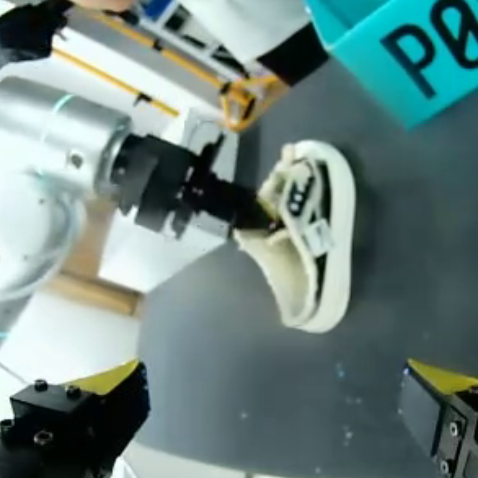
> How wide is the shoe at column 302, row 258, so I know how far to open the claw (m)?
0.135 meters
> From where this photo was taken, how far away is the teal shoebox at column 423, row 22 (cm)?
26.7 centimeters
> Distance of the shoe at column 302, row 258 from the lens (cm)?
36.4 centimeters
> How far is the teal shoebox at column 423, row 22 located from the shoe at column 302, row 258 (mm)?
282 millimeters
